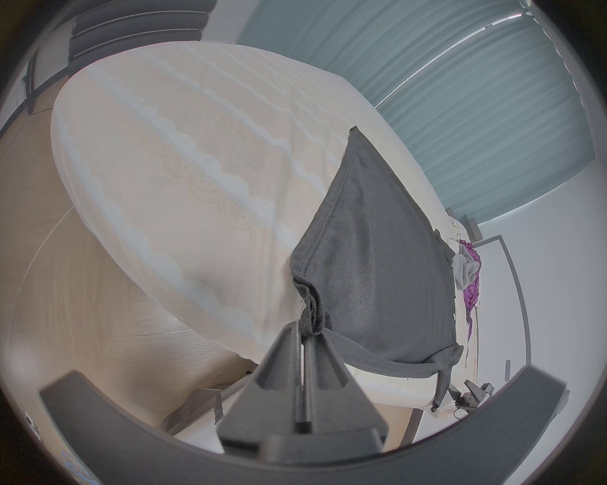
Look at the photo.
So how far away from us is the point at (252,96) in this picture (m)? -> 0.170
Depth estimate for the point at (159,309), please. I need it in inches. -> 13.4
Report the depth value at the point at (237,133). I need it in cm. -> 13.4
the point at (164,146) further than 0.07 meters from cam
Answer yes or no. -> yes
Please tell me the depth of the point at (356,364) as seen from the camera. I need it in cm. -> 12.9
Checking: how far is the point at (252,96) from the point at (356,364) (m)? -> 0.336
